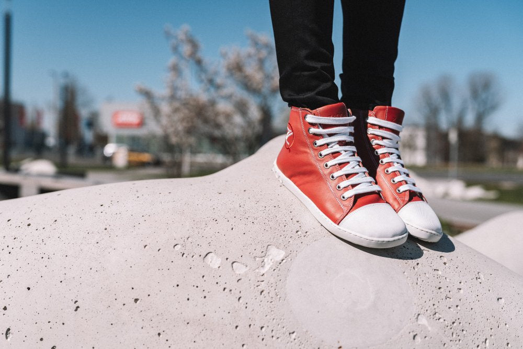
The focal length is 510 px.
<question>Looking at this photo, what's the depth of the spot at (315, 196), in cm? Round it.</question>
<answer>83cm.</answer>
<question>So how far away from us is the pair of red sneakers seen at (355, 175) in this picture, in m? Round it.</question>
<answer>0.82m.</answer>
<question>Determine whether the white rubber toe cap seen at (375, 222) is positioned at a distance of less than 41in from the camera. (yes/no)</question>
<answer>Yes.</answer>
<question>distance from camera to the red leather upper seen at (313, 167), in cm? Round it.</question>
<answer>84cm.</answer>
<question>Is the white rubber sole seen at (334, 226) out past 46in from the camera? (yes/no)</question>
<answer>No.</answer>
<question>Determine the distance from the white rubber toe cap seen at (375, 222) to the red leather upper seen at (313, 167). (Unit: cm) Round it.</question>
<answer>14cm.</answer>
